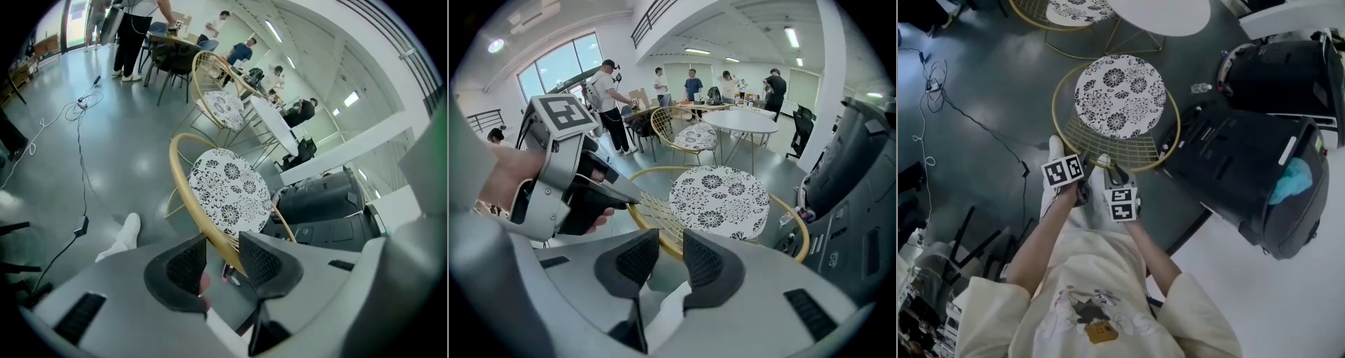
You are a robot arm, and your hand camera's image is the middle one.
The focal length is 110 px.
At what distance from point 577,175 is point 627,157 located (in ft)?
6.505

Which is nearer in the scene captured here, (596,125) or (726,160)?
(596,125)

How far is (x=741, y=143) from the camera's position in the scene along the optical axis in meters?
1.546

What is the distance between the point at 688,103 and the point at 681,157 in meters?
2.020

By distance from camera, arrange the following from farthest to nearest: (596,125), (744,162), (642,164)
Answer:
(642,164) → (744,162) → (596,125)

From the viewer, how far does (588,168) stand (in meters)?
0.102

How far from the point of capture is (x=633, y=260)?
67 millimetres

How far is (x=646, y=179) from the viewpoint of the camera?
4.430 ft

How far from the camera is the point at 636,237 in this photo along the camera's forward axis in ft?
0.267

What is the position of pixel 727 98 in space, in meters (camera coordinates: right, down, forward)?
(1.269, -1.870, 1.934)

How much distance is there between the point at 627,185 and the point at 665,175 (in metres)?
1.191

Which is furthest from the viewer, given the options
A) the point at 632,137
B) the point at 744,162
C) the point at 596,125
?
the point at 632,137

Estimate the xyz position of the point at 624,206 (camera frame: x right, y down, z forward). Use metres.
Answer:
(-0.078, 0.045, 0.162)

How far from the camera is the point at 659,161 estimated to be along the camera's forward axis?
5.131ft

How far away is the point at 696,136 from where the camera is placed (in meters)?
0.868

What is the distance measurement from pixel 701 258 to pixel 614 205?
13.6 centimetres

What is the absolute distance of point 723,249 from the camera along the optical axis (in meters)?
0.062

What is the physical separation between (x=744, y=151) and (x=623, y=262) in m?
1.791

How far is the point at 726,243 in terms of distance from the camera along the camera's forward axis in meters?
0.069

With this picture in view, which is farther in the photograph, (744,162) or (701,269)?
(744,162)

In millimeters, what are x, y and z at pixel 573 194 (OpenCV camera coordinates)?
(-120, 18, 100)

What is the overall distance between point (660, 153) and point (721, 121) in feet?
4.207

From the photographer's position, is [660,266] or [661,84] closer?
[660,266]
